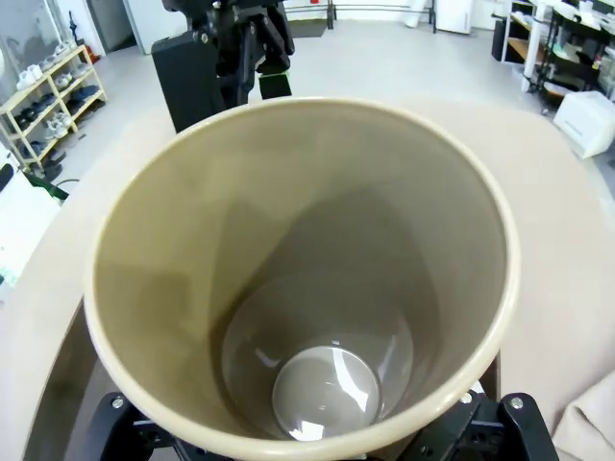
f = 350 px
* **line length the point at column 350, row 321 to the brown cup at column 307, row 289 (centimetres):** 2.3
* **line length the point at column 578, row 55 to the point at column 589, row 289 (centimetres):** 238.8
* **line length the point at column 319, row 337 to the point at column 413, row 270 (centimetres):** 5.6
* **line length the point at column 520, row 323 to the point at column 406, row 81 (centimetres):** 232.5
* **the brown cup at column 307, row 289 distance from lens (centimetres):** 14.7
